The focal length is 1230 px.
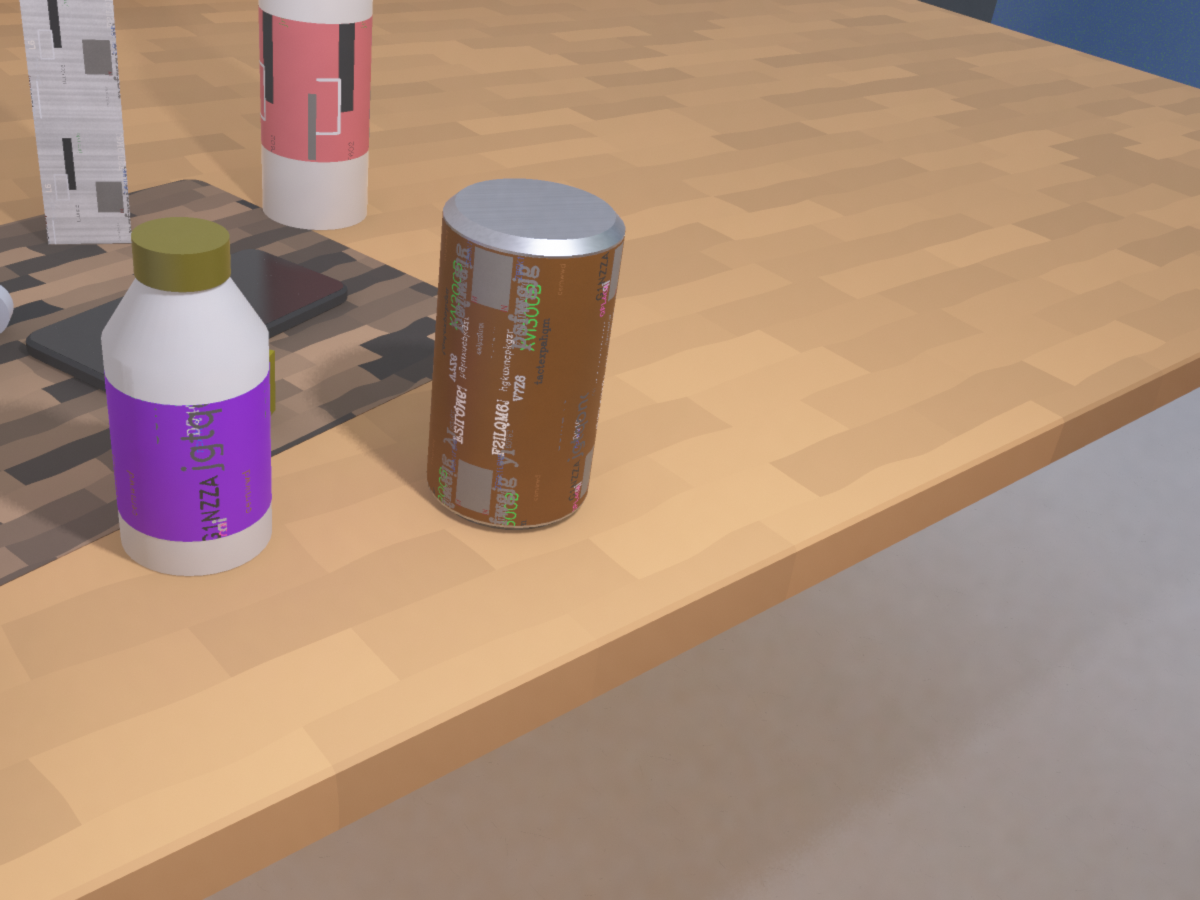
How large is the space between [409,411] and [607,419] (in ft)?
0.294

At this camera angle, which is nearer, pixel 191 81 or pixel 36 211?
pixel 36 211

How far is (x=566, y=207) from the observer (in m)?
0.446

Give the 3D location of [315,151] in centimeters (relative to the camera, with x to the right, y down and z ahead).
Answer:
(-15.6, -16.4, 67.8)

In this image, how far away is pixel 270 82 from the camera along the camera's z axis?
66.5 cm

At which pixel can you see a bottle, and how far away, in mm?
(188,405), 398 mm

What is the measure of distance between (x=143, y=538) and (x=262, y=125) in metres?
0.335

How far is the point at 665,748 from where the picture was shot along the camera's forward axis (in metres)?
1.481

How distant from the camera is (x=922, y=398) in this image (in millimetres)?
621

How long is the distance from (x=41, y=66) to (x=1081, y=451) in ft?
6.603

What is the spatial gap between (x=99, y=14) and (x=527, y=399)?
32.1 centimetres

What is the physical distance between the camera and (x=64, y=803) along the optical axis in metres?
0.346

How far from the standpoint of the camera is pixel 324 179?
688 mm

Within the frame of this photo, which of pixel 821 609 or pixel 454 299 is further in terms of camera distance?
pixel 821 609

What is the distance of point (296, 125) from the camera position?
0.670m

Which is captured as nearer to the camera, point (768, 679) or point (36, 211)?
point (36, 211)

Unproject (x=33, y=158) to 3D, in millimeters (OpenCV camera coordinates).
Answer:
(-340, -175, 741)

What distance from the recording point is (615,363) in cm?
61.2
